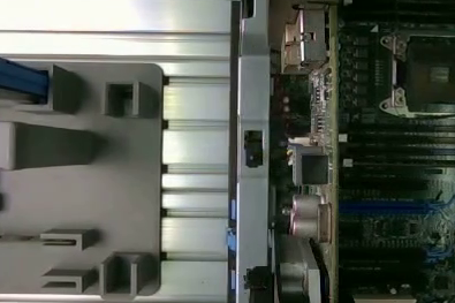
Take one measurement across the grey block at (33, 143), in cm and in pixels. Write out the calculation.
True size ≈ 2.7 cm
Edge pixels: (33, 125), (33, 167)
Size in pixels = 167 − 125 = 42 px
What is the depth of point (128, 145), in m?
0.406
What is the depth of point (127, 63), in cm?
40.5
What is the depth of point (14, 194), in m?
0.403
